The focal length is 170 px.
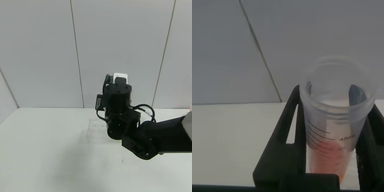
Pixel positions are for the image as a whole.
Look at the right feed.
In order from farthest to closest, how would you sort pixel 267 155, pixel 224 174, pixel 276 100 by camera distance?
pixel 276 100
pixel 224 174
pixel 267 155

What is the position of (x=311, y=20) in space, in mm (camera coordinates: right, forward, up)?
(39, 287, 126)

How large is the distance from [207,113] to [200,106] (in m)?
0.047

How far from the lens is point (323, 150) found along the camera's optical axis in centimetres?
9.7

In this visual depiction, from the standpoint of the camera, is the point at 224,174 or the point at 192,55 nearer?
the point at 224,174

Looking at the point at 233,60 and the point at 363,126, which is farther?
the point at 233,60

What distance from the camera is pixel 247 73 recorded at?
40.4 centimetres

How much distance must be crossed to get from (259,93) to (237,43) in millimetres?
130

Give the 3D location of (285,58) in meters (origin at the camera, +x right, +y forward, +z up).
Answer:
(-0.003, 0.351, 0.075)

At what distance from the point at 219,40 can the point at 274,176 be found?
35.0 centimetres

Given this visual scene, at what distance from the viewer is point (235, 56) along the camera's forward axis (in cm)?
37.8

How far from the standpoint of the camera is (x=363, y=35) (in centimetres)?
28.0

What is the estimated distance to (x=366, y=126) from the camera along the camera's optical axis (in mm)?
85

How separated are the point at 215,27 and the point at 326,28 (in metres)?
0.204

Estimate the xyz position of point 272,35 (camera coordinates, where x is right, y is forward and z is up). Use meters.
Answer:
(-0.026, 0.323, 0.110)

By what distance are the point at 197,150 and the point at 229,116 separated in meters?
0.101

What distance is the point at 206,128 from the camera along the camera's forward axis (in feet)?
1.510

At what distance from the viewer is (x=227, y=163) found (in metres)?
0.364

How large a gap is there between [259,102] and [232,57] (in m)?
0.128

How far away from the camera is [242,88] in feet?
1.442

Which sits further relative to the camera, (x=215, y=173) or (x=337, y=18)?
(x=215, y=173)

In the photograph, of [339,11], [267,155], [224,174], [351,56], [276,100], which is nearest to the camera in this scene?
[267,155]

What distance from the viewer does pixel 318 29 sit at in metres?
0.294
